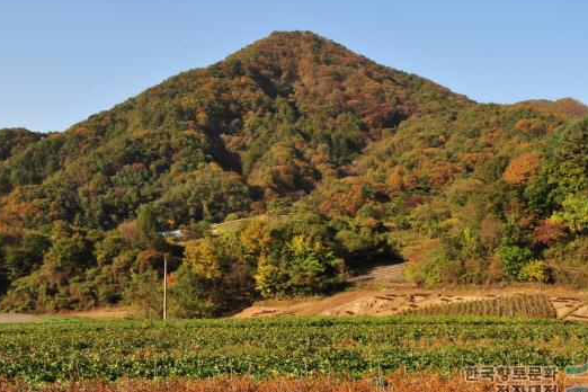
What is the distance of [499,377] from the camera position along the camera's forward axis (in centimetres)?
1366

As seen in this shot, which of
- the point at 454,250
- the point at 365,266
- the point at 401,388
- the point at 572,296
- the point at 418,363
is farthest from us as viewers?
the point at 365,266

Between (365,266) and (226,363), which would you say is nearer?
(226,363)

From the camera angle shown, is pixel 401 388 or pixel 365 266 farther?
pixel 365 266

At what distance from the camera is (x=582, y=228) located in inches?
1759

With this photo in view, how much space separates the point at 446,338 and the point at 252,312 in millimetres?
26595

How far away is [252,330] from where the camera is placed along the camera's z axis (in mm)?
29677

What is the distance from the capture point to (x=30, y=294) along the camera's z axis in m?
60.1

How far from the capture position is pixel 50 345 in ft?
83.2

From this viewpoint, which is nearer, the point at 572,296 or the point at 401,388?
the point at 401,388

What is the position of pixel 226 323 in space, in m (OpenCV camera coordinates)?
(-4.34, 8.27, 35.08)

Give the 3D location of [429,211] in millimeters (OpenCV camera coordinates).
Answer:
(16962, 1906, 67557)

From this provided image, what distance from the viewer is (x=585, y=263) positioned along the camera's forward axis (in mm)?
43866

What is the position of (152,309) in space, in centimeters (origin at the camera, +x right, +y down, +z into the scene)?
(-1315, 1053, 5044)

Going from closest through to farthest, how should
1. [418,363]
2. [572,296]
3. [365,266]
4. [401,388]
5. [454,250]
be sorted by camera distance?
[401,388] → [418,363] → [572,296] → [454,250] → [365,266]

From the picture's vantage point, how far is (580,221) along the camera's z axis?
146 ft

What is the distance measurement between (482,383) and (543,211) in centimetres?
3886

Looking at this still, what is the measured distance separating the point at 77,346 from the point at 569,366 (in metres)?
20.6

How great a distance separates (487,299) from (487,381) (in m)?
28.9

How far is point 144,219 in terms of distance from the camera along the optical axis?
2914 inches

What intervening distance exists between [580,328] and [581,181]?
77.7ft

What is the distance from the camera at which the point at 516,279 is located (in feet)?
144

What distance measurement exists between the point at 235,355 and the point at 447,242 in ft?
106
